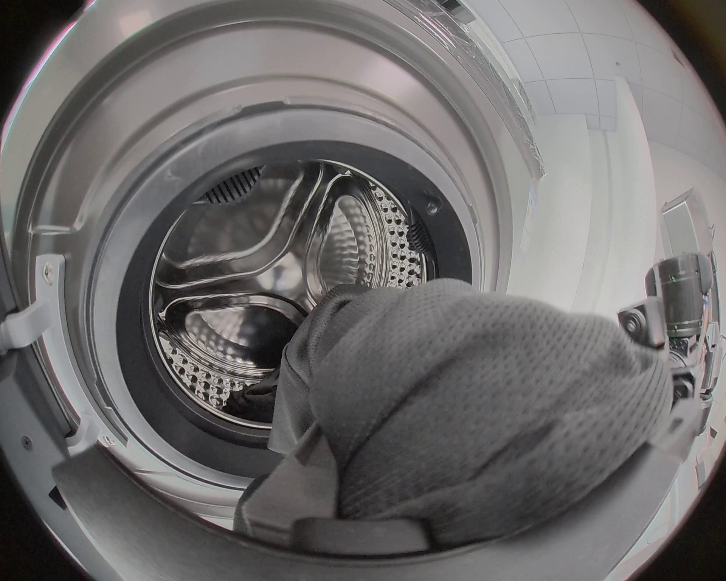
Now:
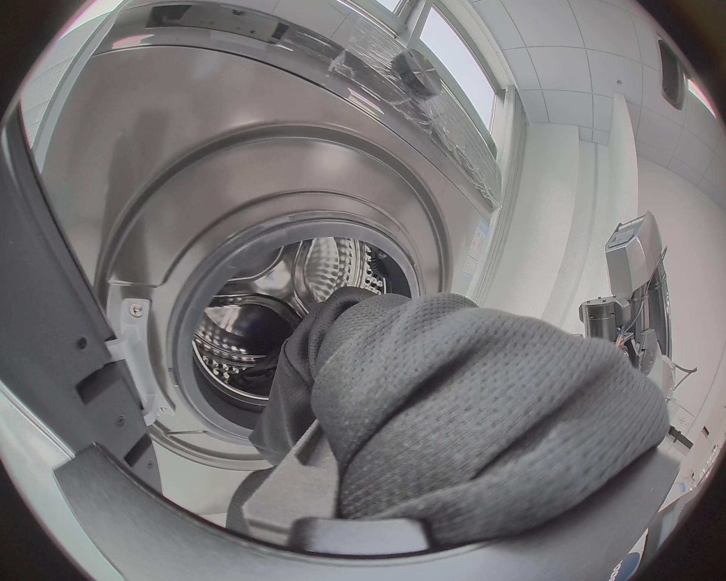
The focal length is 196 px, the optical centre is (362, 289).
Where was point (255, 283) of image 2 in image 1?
[260, 278]
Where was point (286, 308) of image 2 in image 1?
[298, 312]
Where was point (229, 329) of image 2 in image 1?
[234, 338]
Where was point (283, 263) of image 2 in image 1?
[292, 255]
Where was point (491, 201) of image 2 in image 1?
[539, 163]
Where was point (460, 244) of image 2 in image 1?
[517, 208]
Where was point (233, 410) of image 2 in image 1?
[220, 446]
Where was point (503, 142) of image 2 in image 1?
hidden
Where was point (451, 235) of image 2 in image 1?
[509, 193]
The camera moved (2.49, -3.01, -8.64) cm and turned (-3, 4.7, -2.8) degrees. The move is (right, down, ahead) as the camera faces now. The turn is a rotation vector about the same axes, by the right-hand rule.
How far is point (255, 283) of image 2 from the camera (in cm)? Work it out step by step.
Match in image 1: (260, 278)
Lens distortion: too large to triangulate
Depth by eye ≈ 40.3 cm
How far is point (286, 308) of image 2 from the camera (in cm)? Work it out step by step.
Match in image 1: (298, 312)
Lens distortion: small
Without the rotation = (298, 312) rotated by (3, -4.7, 2.8) degrees = (279, 299)
Shift in y = 299 - 308 = -9 px, too small to triangulate
Depth by eye ≈ 46.3 cm
